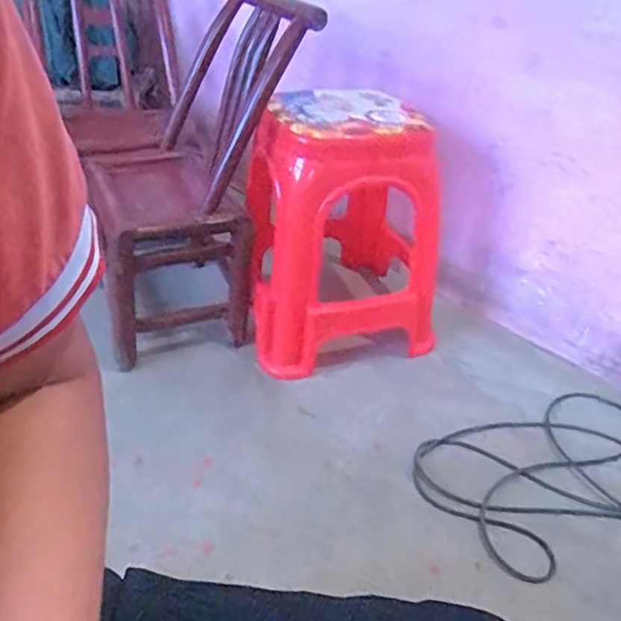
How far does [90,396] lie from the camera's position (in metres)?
0.329

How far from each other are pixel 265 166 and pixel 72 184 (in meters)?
0.787

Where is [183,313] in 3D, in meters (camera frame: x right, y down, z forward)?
(-0.269, 0.006, 1.264)

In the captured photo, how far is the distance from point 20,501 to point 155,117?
51.92 inches

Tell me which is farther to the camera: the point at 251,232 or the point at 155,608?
the point at 251,232

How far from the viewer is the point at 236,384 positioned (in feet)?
3.917

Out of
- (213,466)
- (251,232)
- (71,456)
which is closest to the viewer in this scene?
(71,456)

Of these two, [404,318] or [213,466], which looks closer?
[213,466]

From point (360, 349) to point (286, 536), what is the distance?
0.504m

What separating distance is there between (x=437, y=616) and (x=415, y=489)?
1.972 ft

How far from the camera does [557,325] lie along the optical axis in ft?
4.286

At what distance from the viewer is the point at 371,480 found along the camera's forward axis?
1006 mm

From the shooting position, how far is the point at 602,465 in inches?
41.78

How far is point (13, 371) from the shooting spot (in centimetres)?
30.0

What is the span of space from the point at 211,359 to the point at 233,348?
0.183 ft

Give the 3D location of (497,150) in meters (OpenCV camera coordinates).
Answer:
(0.407, -0.349, 1.294)

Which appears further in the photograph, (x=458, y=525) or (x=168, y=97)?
(x=168, y=97)

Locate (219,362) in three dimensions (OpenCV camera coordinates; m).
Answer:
(-0.187, 0.107, 1.225)

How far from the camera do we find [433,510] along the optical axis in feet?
3.151

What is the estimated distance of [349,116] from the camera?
1.089 metres

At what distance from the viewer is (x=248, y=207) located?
1112mm

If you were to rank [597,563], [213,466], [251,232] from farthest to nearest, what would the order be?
1. [251,232]
2. [213,466]
3. [597,563]

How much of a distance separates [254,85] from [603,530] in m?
0.923
